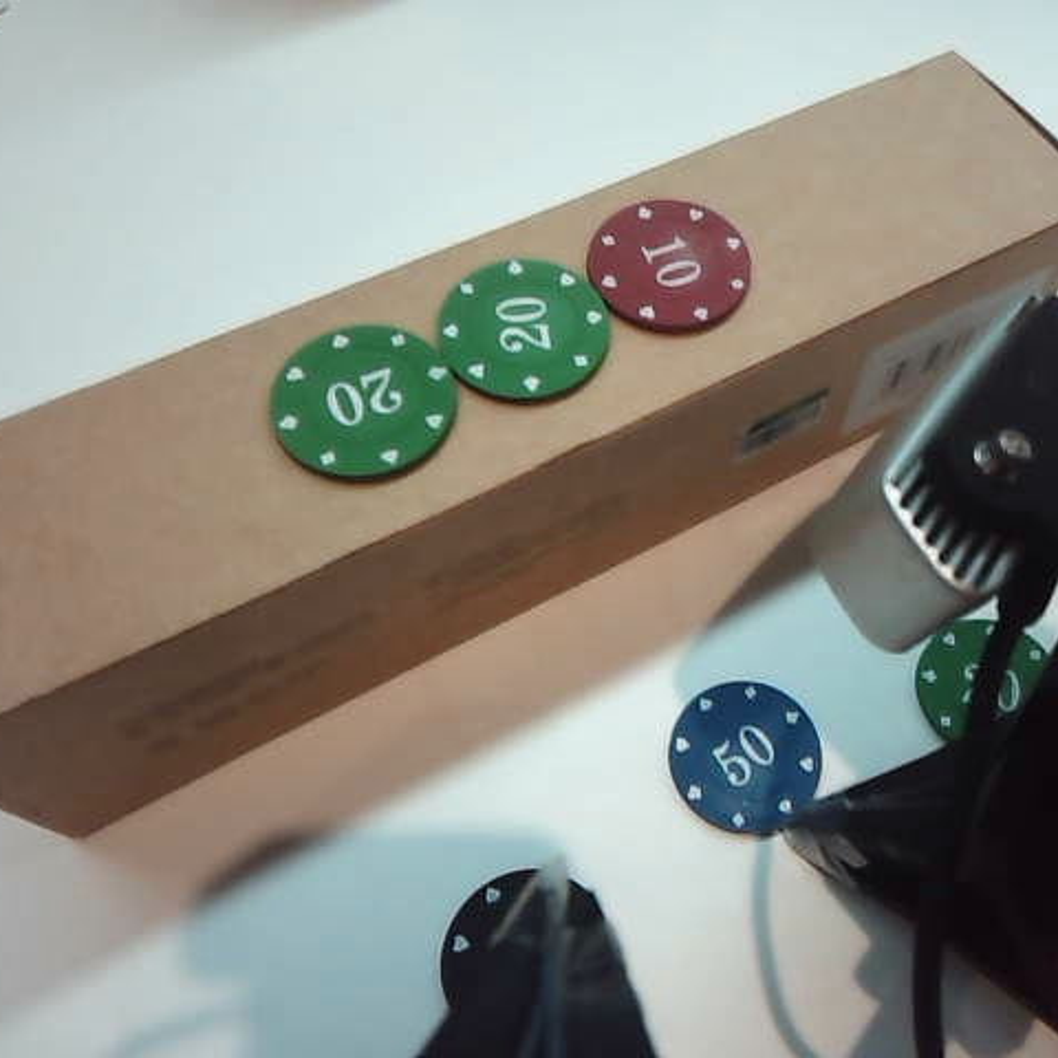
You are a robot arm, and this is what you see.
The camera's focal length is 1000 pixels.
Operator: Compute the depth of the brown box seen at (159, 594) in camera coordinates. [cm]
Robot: 19.5
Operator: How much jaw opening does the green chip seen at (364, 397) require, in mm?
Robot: 38
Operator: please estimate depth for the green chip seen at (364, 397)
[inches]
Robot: 8.4
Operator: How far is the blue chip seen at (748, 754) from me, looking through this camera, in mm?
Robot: 254
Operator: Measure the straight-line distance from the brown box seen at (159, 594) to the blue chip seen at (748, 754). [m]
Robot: 0.141
